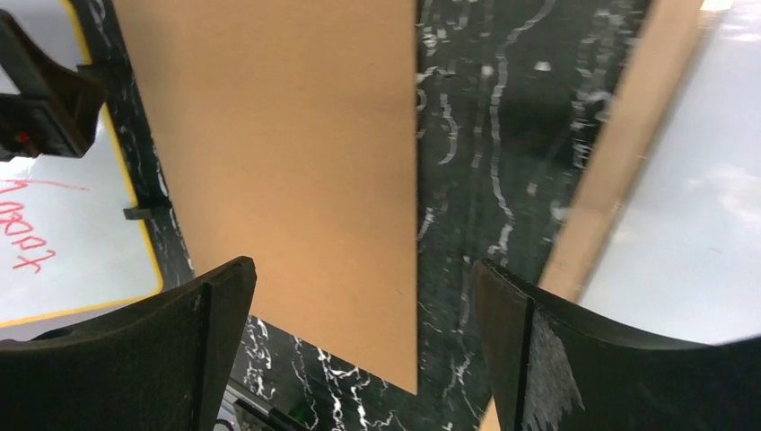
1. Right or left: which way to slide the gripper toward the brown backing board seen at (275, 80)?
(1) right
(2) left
(2)
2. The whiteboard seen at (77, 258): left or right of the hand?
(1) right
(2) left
(2)
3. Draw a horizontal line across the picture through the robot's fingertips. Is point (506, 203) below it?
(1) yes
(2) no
(2)
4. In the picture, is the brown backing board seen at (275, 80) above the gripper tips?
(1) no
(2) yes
(2)
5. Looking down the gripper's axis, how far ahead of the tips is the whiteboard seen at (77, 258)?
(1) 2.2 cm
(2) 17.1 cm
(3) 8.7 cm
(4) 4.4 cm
(2)
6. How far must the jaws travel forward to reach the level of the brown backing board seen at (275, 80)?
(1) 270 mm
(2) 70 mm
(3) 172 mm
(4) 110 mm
(3)
